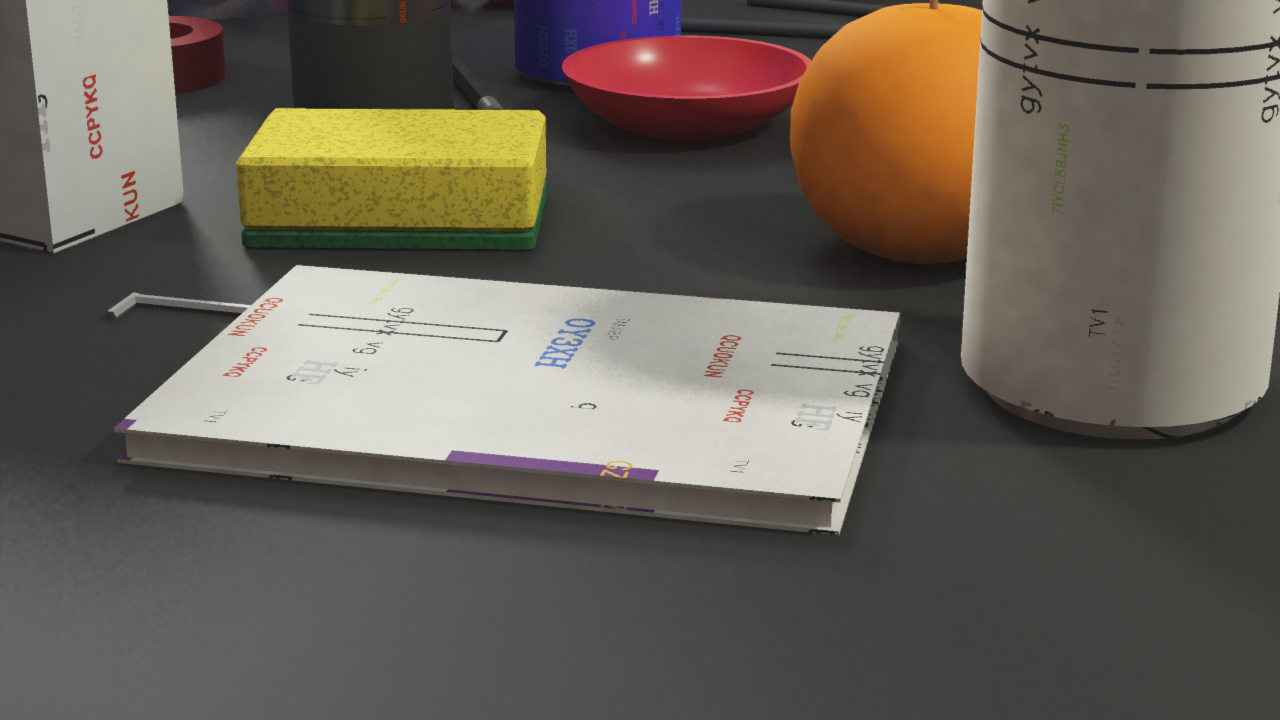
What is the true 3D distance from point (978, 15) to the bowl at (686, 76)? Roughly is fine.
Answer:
206 millimeters
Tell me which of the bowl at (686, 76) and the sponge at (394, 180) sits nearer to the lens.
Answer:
the sponge
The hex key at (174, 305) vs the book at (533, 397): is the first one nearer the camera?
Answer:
no
